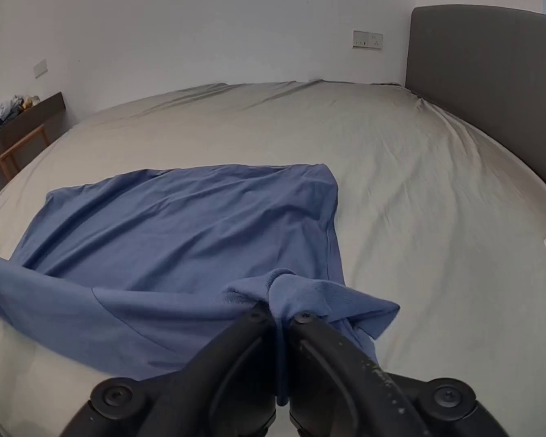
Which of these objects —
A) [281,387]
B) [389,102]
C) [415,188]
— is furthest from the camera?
[389,102]

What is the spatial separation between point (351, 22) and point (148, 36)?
3.636ft

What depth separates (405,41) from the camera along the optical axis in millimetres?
889

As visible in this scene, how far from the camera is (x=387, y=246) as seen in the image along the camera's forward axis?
0.284 m

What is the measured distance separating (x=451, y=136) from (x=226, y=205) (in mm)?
689

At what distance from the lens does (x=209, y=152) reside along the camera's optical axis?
51.3 cm

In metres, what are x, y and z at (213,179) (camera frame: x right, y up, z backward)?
(-0.106, 0.068, -0.395)

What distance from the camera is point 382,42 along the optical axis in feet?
3.030

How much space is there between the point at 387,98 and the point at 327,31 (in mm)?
503

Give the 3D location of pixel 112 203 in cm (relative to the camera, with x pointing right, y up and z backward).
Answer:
(-31.9, 2.3, -38.8)

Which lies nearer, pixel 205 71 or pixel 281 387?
pixel 281 387

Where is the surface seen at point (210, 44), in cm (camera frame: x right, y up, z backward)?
(-34.6, 89.8, -95.6)

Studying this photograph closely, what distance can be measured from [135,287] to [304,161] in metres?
0.372

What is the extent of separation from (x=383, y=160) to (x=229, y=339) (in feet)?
1.552

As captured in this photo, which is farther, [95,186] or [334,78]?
[334,78]

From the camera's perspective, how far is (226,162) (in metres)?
0.470

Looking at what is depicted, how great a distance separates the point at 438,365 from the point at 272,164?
424mm

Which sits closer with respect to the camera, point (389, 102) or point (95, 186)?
point (95, 186)

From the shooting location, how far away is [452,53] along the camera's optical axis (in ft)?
1.947

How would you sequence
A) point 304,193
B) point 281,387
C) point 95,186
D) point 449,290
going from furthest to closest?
1. point 95,186
2. point 304,193
3. point 449,290
4. point 281,387

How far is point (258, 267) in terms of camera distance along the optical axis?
0.886ft

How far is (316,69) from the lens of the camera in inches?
41.78

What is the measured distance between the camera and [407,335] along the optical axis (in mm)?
197
